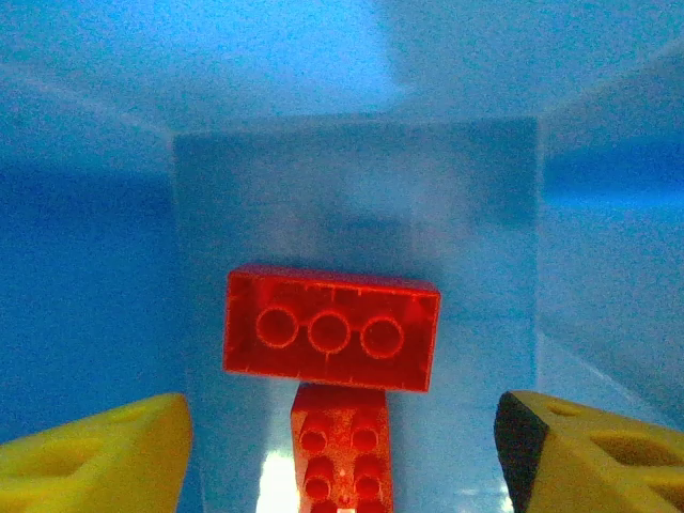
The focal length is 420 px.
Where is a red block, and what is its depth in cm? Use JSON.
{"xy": [333, 328], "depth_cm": 13.1}
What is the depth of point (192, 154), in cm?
14.3
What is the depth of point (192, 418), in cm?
15.7
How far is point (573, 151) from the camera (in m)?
0.119
